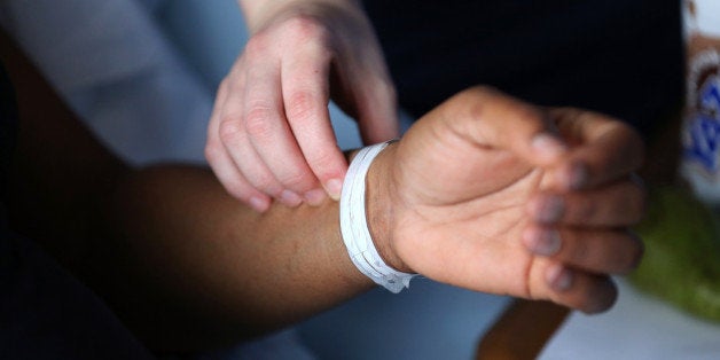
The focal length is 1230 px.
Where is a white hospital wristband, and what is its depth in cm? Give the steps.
Location: (360, 225)
Edge pixels: (353, 158), (380, 284)
Size in pixels = √((380 - 353)² + (284 - 158)²) = 129 px
Physical size ≈ 6.3 cm
Distance = focal length · physical size / size in pixels = 1230 · 6.3 / 129 = 60.1 cm
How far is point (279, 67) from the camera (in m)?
0.634
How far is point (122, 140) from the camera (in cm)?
83.8
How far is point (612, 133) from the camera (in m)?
0.491
